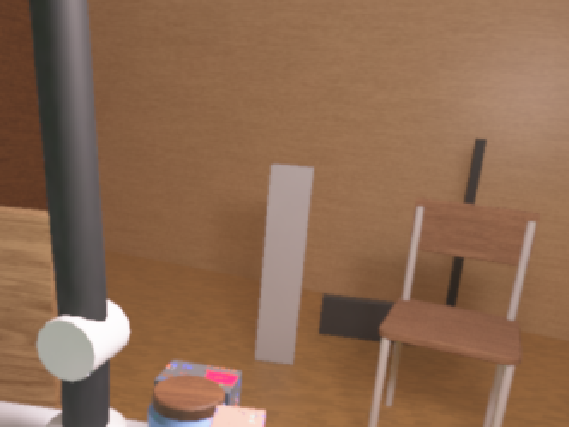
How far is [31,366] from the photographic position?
147.1 centimetres

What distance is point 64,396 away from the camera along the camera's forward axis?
1.856 ft

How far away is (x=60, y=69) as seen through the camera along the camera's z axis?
51.3cm

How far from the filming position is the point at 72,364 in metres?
0.54

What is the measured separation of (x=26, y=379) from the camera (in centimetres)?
147.9
